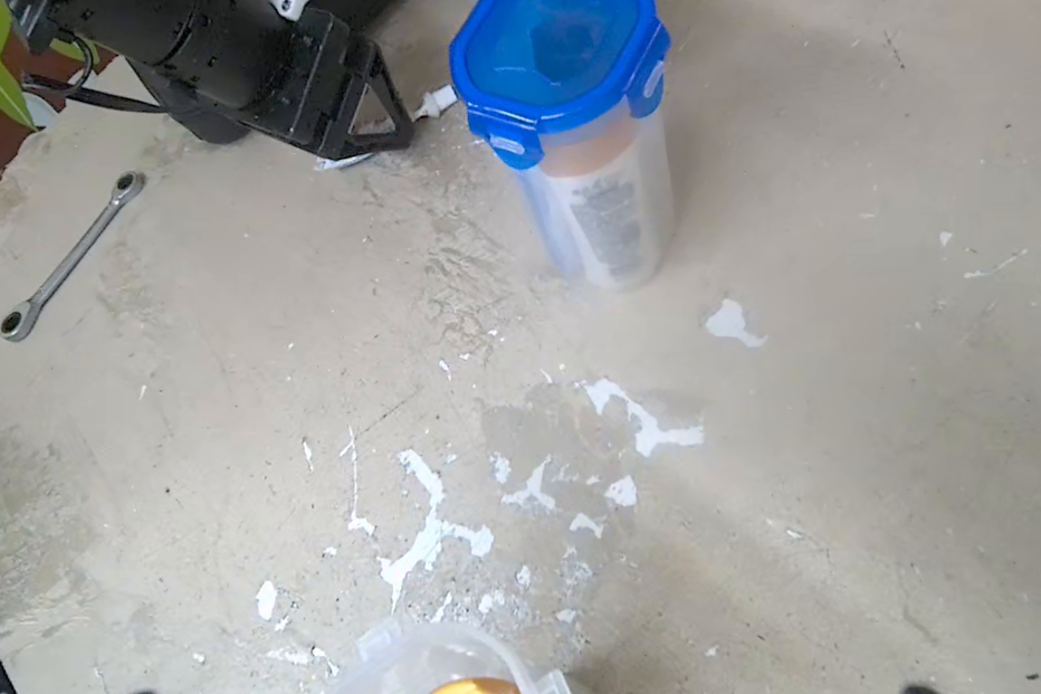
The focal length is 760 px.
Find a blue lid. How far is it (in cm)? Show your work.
Location: (560, 48)
Edges: (459, 96), (656, 9)
Span in pixels = √((656 − 459)² + (96 − 9)²) = 215 px
Physical span ≈ 8.3 cm
Depth = focal length × physical span ÷ span in pixels = 760 × 8.3 ÷ 215 = 29.3 cm
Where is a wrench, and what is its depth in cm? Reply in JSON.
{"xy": [24, 314], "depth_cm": 53.0}
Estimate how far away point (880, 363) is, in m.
0.356
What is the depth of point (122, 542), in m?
0.430
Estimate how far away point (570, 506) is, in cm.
36.7
